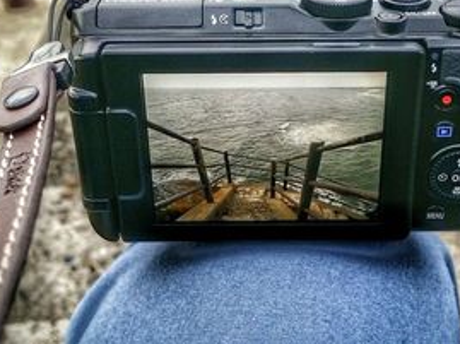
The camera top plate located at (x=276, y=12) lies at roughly 26.6 cm from the camera.
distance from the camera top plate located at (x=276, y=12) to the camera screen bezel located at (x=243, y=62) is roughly 1.6 cm
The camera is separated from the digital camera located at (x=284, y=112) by 27.1 cm.
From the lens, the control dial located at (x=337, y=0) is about 26.5 cm away.
